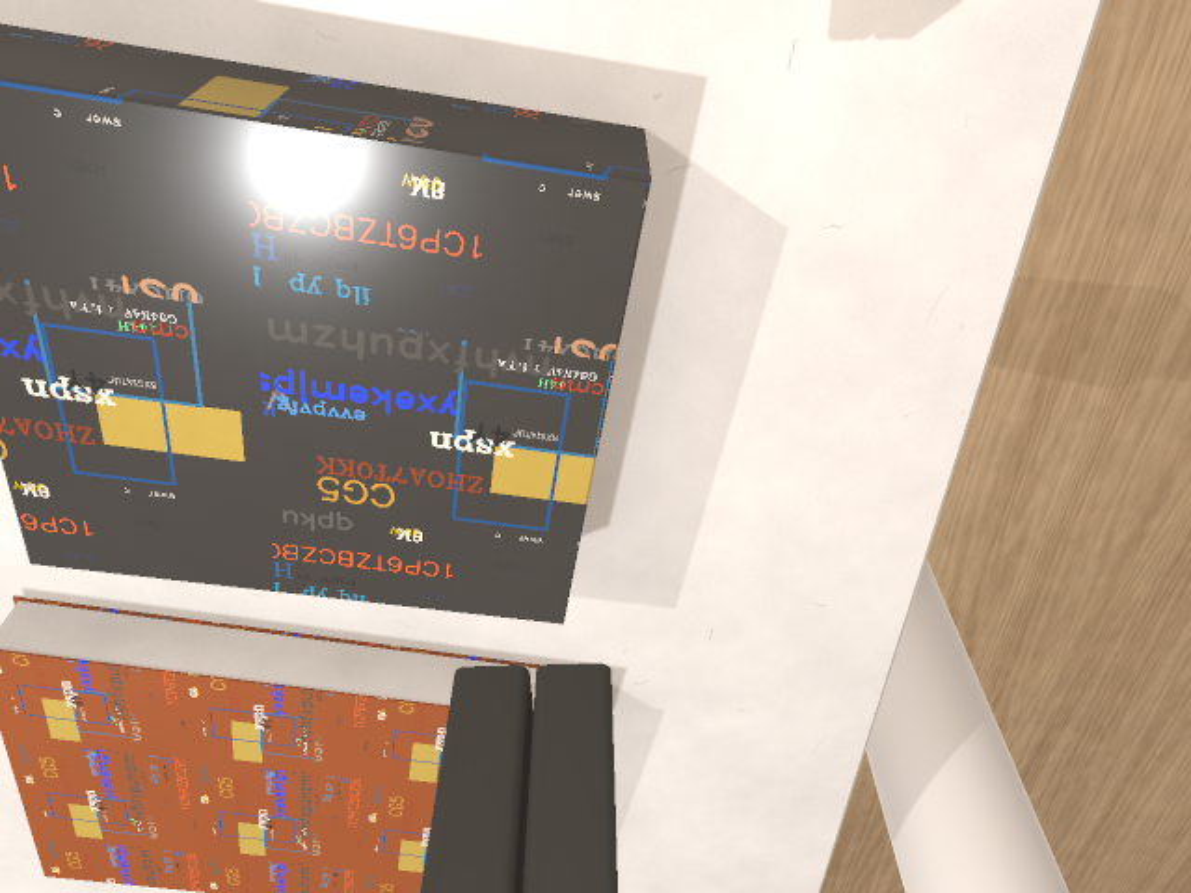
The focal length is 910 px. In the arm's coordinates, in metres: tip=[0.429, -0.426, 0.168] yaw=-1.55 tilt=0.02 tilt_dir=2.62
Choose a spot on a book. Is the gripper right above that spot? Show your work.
Book: at (222, 750)
Where the gripper would land: (568, 274)
Error right in the picture: about -0.155 m
Error up in the picture: about -0.215 m
Picture right, in the arm's axes = (cos(yaw), sin(yaw)) = (cos(-1.55), sin(-1.55)) = (0.021, -1.000)
Picture up, in the arm's axes = (-sin(yaw), cos(yaw)) = (1.000, 0.021)
Move = error right * picture right + error up * picture up = -0.155 * (0.021, -1.000) + (-0.215) * (1.000, 0.021) = (-0.218, 0.150) m
Target = tip + move = (0.429, -0.426) + (-0.218, 0.150) = (0.211, -0.276) m
Distance to move = sqrt((-0.218)^2 + 0.150^2) = 0.265 m
Lined up (within 0.02 m)? 0.265 >= 0.02, so no
